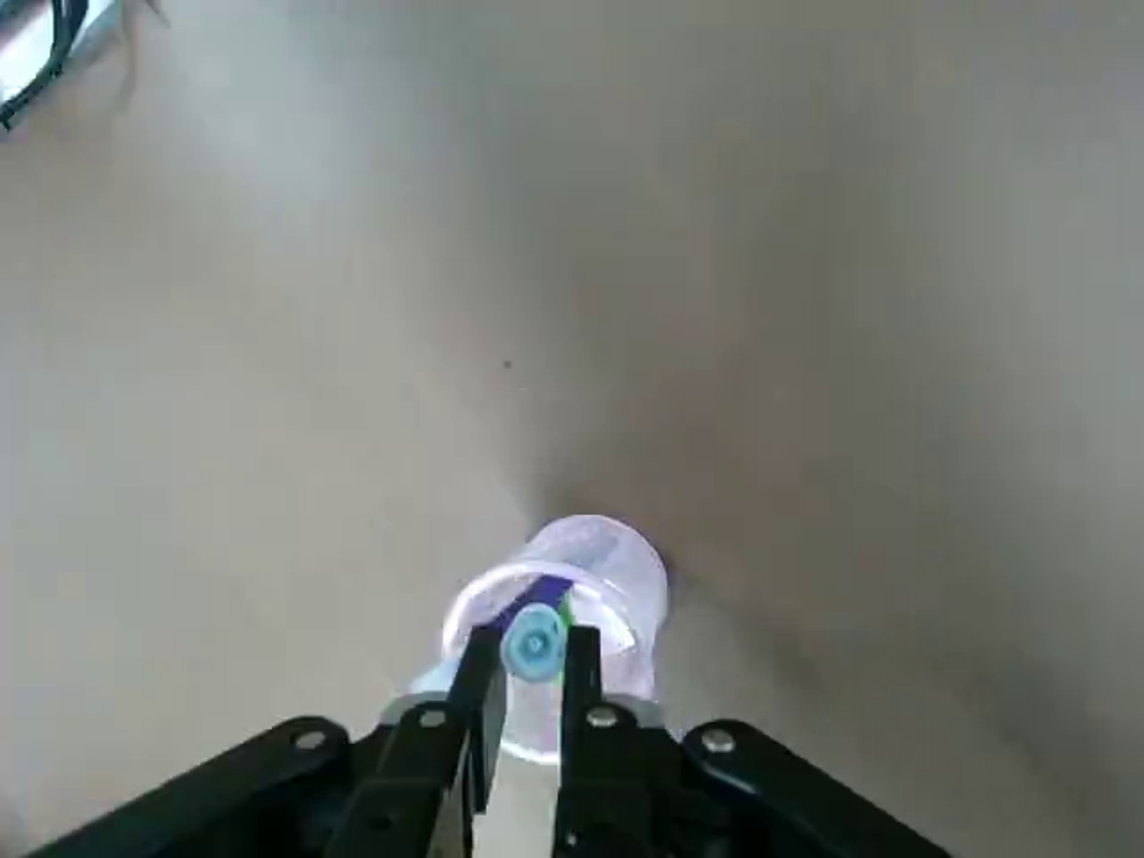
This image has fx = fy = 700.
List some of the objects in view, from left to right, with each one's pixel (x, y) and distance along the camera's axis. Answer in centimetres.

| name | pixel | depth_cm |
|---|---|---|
| purple marker | [549, 590] | 25.3 |
| clear plastic cup | [617, 578] | 32.1 |

